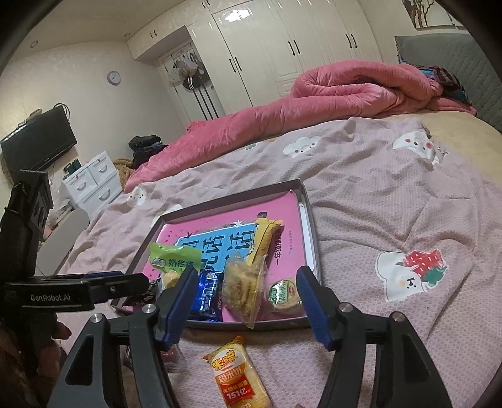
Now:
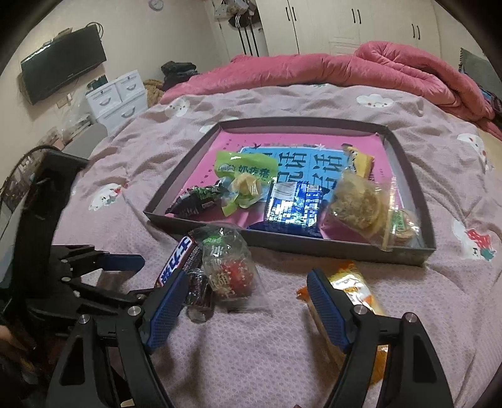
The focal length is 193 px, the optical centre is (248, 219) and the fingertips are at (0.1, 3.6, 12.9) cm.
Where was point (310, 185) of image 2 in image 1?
[210, 274]
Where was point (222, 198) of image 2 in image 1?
[155, 292]
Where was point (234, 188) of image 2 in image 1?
[162, 284]
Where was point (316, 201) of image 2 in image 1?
[211, 288]
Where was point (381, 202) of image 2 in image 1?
[248, 286]
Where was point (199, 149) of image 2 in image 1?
[147, 245]
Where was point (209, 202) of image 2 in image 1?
[149, 296]
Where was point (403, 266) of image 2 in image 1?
[294, 331]
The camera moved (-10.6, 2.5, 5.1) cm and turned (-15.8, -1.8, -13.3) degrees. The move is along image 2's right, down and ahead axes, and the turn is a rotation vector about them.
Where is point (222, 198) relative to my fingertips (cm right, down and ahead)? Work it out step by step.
Match in image 1: (155, 292)
Lens distortion: too large to triangulate
Estimated depth ≈ 19.7 cm
Right of the camera = (x - centre x) × depth / focal length = (222 - 248) × 19.7 / 193 = -2.7 cm
Down from the camera = (y - centre y) × depth / focal length = (198 - 219) × 19.7 / 193 = -2.1 cm
From the fingertips = (right, down, depth) - fingertips = (-2.7, -2.1, 19.7) - (0.1, 3.6, 12.9) = (-2.8, -5.7, 6.8) cm
Between the fingers? no
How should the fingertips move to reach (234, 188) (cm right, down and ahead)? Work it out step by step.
Match in image 1: (162, 284)
Lens distortion: too large to triangulate
Estimated depth ≈ 19.9 cm
Right of the camera = (x - centre x) × depth / focal length = (234 - 248) × 19.9 / 193 = -1.4 cm
Down from the camera = (y - centre y) × depth / focal length = (188 - 219) × 19.9 / 193 = -3.2 cm
From the fingertips = (right, down, depth) - fingertips = (-1.4, -3.2, 19.9) - (0.1, 3.6, 12.9) = (-1.5, -6.8, 7.0) cm
Between the fingers? no
